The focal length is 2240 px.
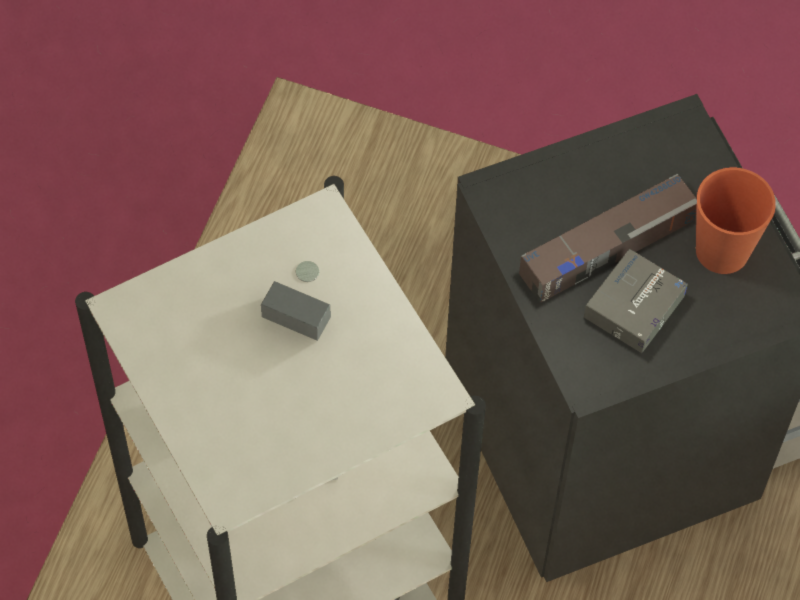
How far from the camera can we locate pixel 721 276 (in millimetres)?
2401

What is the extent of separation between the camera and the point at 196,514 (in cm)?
231.5

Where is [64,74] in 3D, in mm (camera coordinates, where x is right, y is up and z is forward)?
(-600, 403, 4002)

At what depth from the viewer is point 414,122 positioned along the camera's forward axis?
3.039 metres

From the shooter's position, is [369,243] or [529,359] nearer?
[369,243]

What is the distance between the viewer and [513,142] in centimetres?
394.6

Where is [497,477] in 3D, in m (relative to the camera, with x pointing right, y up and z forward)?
(0.120, -0.219, 2.768)

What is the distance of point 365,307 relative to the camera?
2203 millimetres

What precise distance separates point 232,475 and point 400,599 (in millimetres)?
641

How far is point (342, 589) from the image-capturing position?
249.3cm

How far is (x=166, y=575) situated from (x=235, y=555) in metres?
0.442

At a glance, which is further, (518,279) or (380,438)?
(518,279)

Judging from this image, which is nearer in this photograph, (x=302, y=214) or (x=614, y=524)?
(x=302, y=214)

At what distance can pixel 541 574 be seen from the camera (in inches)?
106.98

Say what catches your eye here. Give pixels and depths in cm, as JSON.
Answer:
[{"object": "box", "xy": [608, 238], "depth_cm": 237.6}]

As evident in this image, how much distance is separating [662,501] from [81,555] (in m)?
0.708

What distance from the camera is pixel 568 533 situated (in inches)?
102.57

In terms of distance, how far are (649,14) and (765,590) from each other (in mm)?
1617
